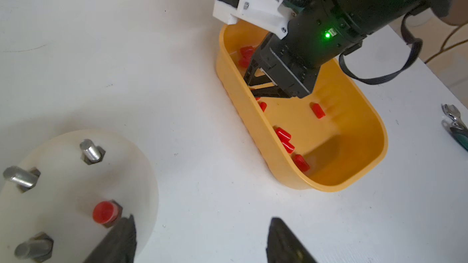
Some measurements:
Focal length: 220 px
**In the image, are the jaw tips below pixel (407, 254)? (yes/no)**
no

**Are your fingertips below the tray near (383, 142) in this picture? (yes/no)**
yes

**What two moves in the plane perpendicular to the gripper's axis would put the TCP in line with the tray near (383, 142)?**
231 millimetres right, 81 millimetres down

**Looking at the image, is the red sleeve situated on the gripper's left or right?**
left

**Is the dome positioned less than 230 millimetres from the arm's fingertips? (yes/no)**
yes

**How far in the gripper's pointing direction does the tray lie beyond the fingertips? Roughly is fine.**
~168 millimetres

